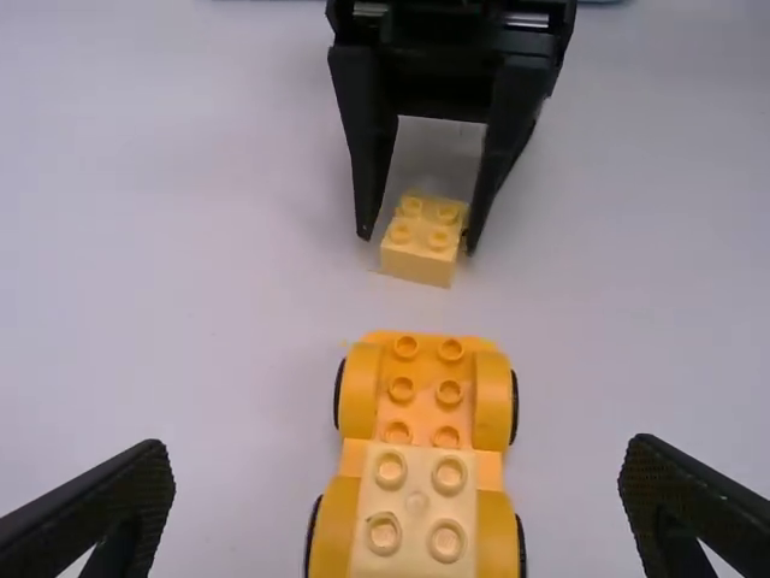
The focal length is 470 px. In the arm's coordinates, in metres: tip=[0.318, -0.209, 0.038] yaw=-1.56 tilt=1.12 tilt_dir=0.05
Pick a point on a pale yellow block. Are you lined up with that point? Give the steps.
Pale yellow block: pixel (415, 517)
Going straight down, the gripper lands at: (410, 509)
Offset right in the picture ≈ 0.001 m
Offset up in the picture ≈ -0.002 m
Picture right, in the arm's axes = (cos(yaw), sin(yaw)) = (cos(-1.56), sin(-1.56)) = (0.011, -1.000)
Picture up, in the arm's axes = (-sin(yaw), cos(yaw)) = (1.000, 0.011)
Move = offset right × picture right + offset up × picture up = 0.001 × (0.011, -1.000) + (-0.002) × (1.000, 0.011) = (-0.002, -0.001) m
Goal = tip + move = (0.318, -0.209) + (-0.002, -0.001) = (0.316, -0.210) m
Length of the move = √((-0.002)² + (-0.001)²) = 0.002 m
Lined up (within 0.02 m)? 0.002 < 0.02, so yes
